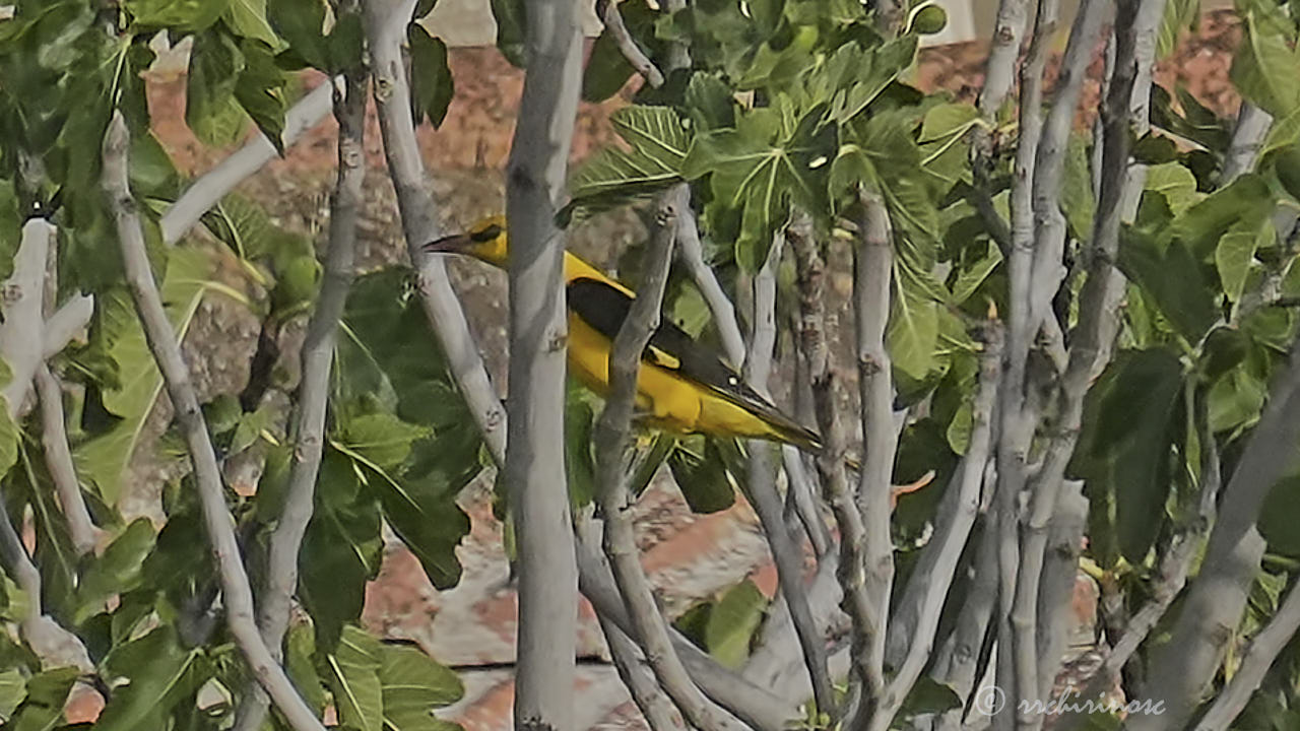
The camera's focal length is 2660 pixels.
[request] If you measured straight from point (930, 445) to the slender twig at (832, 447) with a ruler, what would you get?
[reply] About 0.34 m
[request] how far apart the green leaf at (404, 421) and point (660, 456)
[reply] About 0.28 m
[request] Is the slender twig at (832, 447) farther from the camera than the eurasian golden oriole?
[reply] No
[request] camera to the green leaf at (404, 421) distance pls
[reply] About 1.32 m
